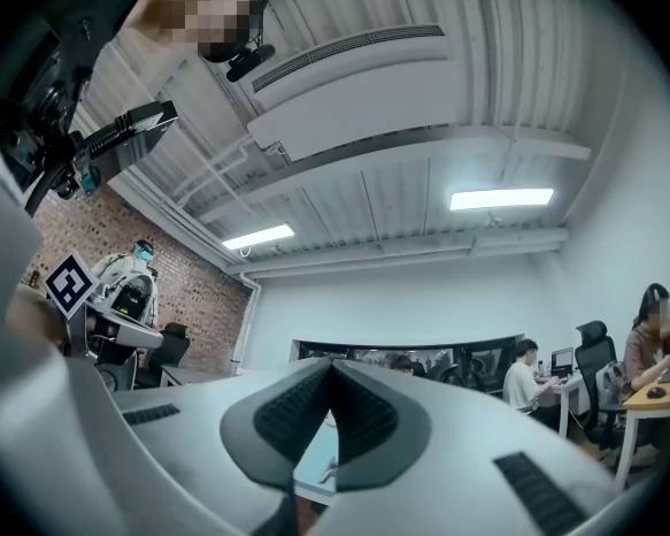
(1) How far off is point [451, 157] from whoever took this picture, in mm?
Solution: 1366 millimetres
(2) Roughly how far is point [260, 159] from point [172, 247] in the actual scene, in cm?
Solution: 185.9 centimetres
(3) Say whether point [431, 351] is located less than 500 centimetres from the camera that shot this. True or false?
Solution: true
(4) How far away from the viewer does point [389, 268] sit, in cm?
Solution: 271.1 centimetres
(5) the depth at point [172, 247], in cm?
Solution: 198.1 centimetres
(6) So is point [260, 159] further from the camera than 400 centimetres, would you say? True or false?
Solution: false
